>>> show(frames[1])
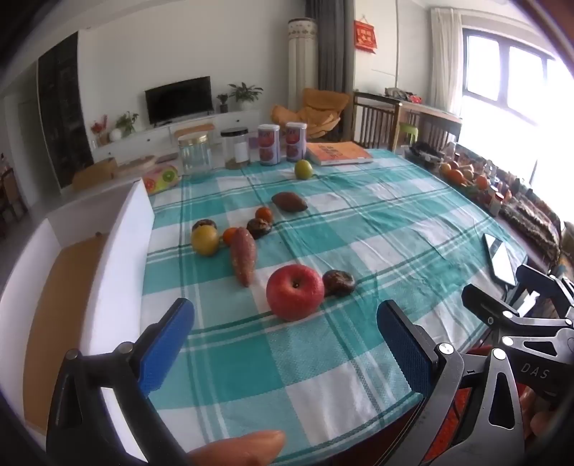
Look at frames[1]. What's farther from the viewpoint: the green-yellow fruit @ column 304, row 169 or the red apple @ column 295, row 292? the green-yellow fruit
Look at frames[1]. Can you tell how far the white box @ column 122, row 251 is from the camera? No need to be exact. 245 mm
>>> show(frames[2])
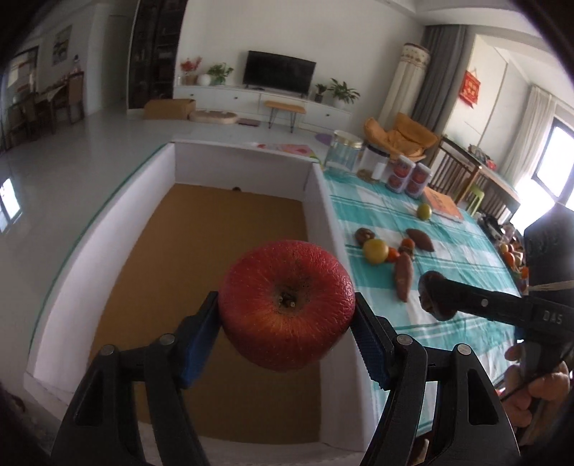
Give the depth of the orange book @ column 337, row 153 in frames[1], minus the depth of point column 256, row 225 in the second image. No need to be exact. 283 mm
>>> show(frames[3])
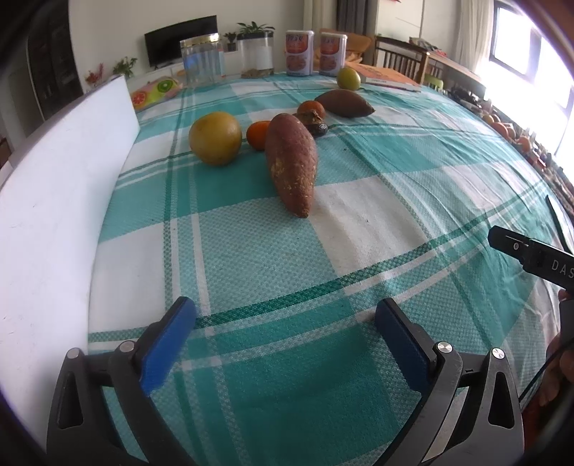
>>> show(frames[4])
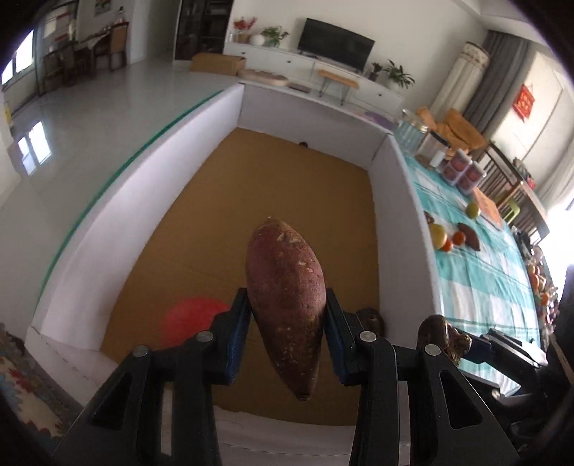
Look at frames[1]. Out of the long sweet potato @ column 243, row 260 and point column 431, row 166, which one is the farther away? point column 431, row 166
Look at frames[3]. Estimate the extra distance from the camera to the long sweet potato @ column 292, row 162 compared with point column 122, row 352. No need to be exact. 86 mm
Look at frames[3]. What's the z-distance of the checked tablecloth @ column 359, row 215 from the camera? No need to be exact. 151 mm
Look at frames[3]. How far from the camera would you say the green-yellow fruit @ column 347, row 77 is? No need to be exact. 331 mm
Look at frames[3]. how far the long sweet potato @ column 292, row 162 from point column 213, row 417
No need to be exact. 159 mm
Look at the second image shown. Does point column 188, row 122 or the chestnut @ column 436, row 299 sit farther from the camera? point column 188, row 122
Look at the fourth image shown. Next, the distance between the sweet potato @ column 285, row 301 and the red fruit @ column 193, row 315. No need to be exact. 94 mm
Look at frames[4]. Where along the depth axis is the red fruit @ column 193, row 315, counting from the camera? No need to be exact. 148 mm
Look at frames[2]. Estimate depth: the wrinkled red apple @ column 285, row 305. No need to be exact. 85 mm
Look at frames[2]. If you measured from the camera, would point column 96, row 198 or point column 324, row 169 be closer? point column 324, row 169
